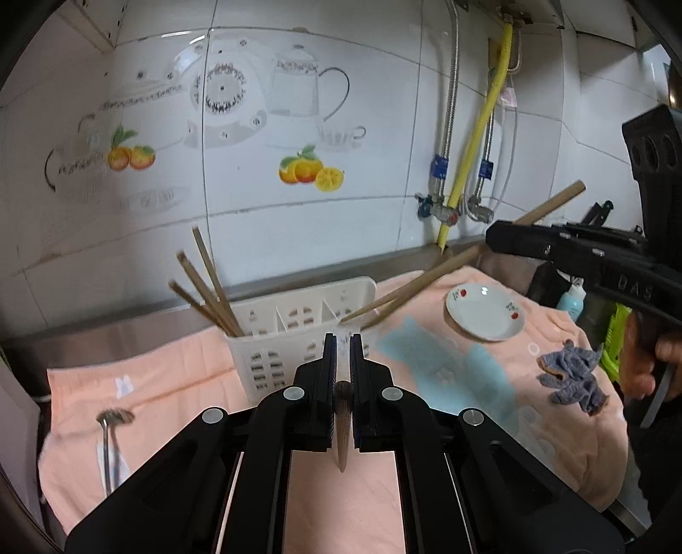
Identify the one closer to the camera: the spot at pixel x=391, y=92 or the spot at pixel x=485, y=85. spot at pixel x=391, y=92
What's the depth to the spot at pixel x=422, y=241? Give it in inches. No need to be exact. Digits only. 21
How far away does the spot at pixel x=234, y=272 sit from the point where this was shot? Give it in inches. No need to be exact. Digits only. 14
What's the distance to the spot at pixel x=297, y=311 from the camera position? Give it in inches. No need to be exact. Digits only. 13
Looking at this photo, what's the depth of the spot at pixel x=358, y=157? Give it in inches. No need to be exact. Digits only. 14
